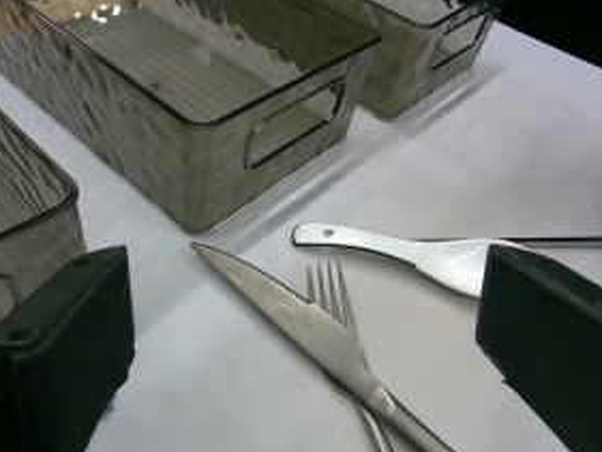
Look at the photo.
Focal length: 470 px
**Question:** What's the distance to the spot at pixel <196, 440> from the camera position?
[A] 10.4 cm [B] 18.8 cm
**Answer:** [B]

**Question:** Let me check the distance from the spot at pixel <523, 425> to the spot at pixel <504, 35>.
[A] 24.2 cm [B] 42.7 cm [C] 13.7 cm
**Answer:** [B]

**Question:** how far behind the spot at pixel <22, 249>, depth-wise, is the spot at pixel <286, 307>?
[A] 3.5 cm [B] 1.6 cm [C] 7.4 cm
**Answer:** [C]

